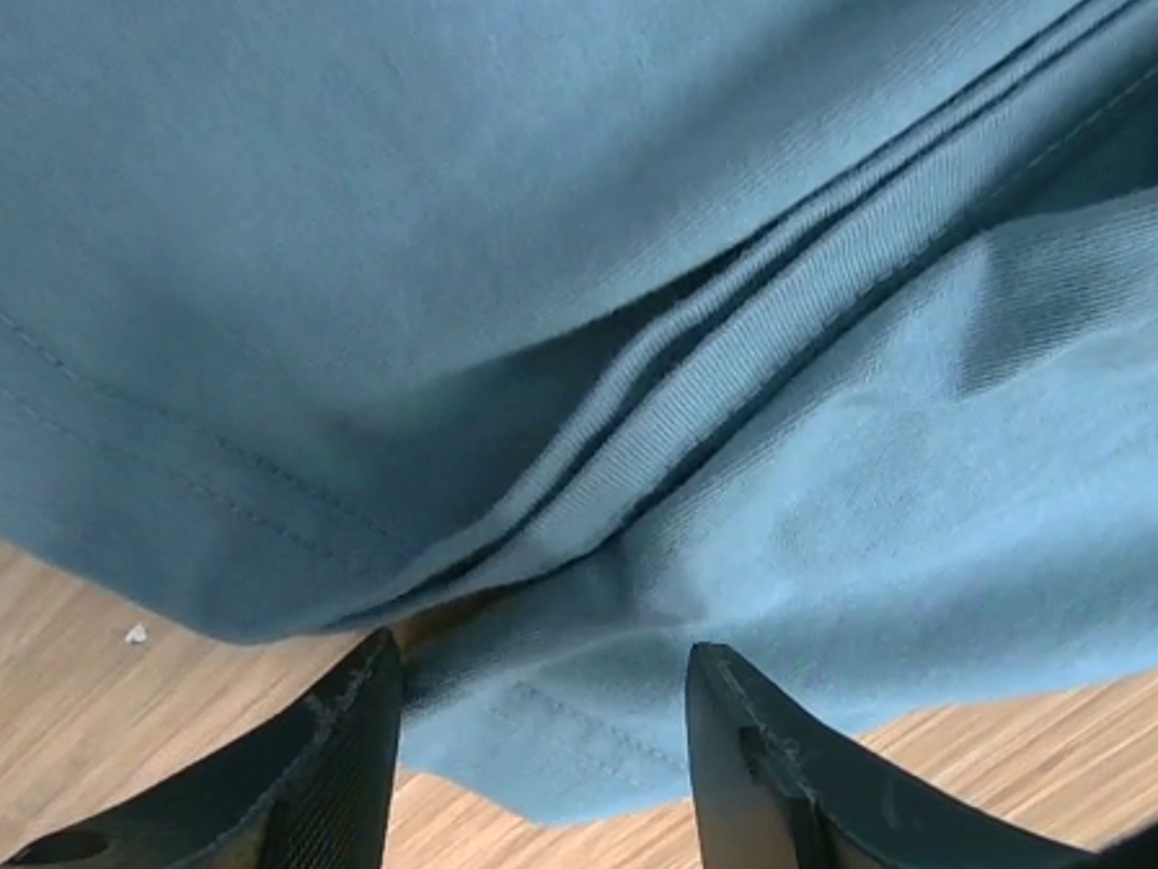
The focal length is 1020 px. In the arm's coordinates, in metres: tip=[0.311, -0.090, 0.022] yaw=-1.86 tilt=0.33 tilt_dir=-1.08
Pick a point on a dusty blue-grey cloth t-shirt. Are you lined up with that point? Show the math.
Dusty blue-grey cloth t-shirt: pixel (872, 296)
Spot straight below the gripper: (551, 657)
Offset right in the image ≈ 0.039 m
Offset up in the image ≈ 0.053 m
Image right, in the arm's axes = (cos(yaw), sin(yaw)) = (cos(-1.86), sin(-1.86)) = (-0.285, -0.958)
Image up, in the arm's axes = (-sin(yaw), cos(yaw)) = (0.958, -0.285)
Move = offset right × image right + offset up × image up = 0.039 × (-0.285, -0.958) + 0.053 × (0.958, -0.285) = (0.040, -0.052) m
New position = tip + move = (0.311, -0.090) + (0.040, -0.052) = (0.351, -0.142) m
Distance to move = √(0.040² + (-0.052)²) = 0.066 m
Lined up (within 0.02 m)? 0.066 ≥ 0.02, so no
